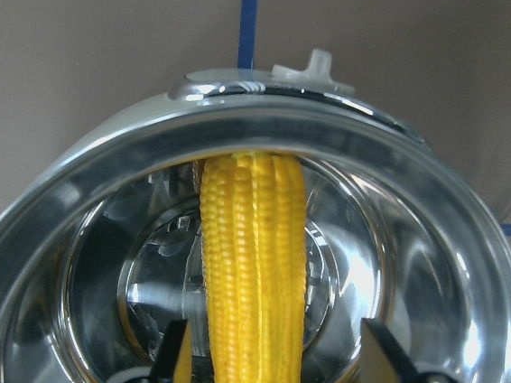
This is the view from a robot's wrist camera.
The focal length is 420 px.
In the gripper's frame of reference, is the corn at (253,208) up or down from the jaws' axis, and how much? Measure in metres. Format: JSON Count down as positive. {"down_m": -0.045}
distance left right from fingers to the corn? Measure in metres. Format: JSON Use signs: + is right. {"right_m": -0.007}
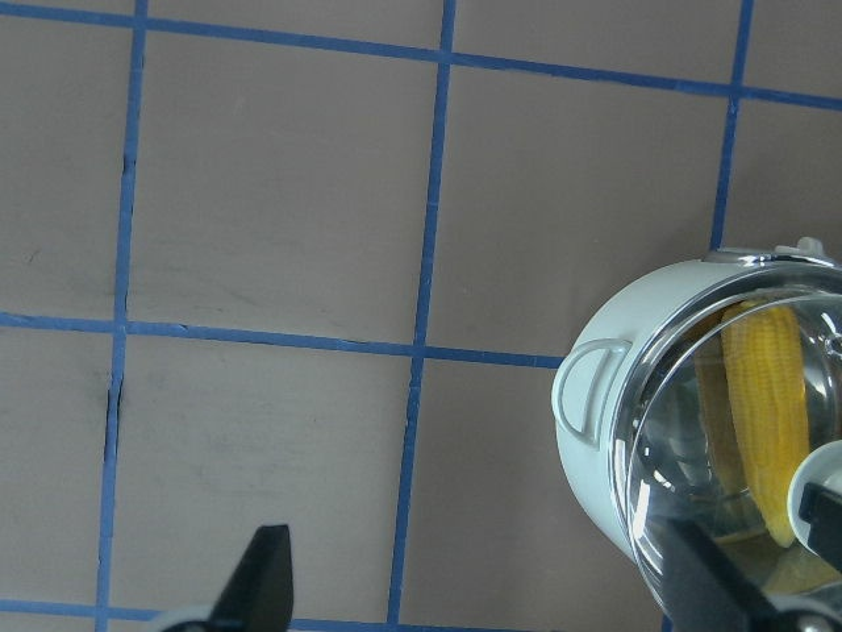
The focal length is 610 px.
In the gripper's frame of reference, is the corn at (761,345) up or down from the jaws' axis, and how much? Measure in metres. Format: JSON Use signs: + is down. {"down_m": -0.010}
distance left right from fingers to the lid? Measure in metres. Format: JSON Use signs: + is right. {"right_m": 0.220}
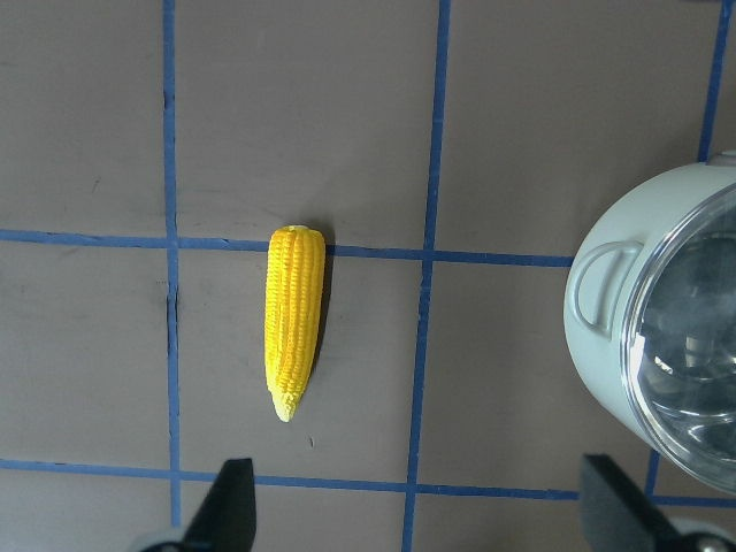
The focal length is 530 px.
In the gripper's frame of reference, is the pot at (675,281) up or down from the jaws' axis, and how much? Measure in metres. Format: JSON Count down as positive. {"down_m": -0.023}
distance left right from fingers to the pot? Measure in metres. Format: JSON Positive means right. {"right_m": 0.249}
